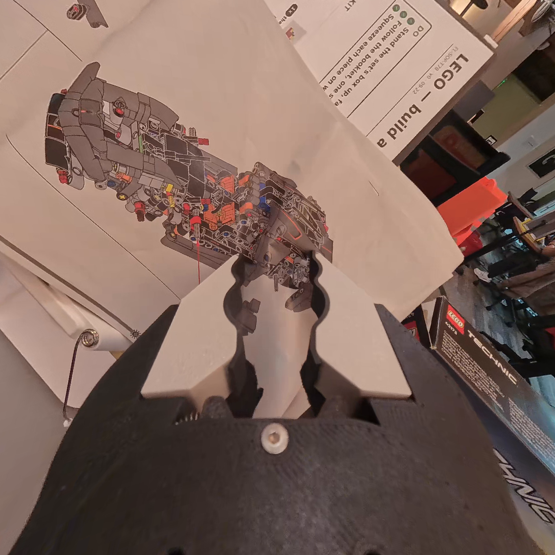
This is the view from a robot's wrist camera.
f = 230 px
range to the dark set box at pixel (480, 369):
18.4 cm
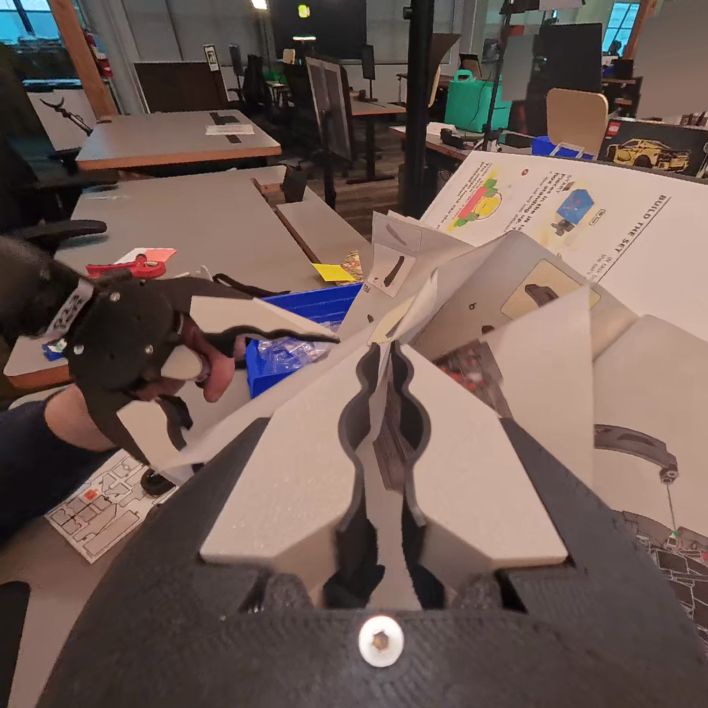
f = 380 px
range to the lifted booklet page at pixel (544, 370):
19.2 cm
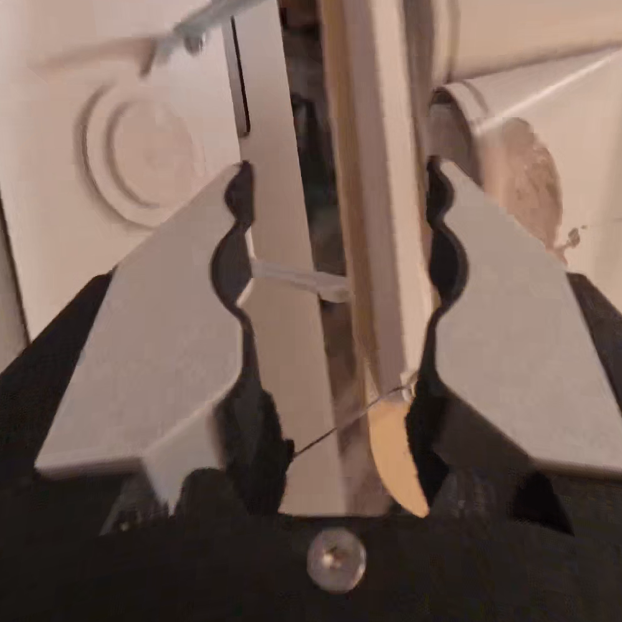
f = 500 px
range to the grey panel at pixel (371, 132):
15.9 cm
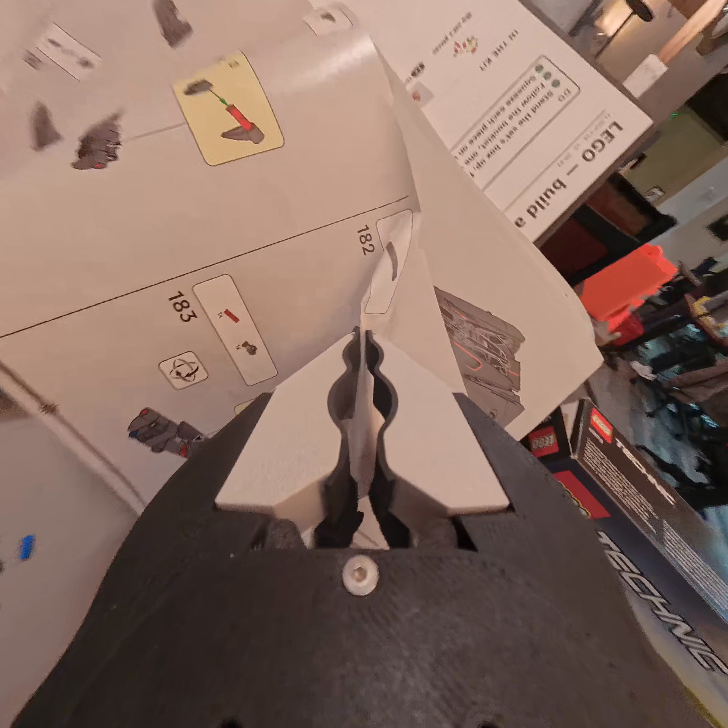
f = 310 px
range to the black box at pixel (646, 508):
20.2 cm
